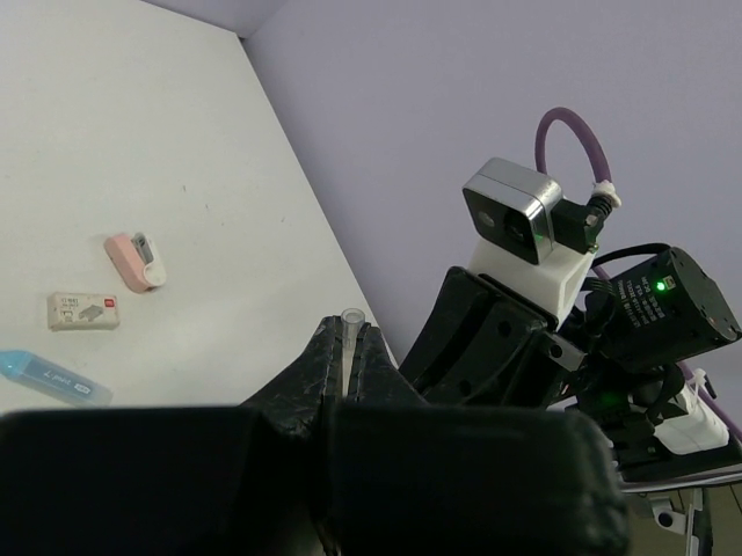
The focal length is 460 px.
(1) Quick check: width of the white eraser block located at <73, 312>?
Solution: Around 32 mm across.
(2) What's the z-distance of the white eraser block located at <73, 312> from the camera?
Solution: Estimated at 401 mm.
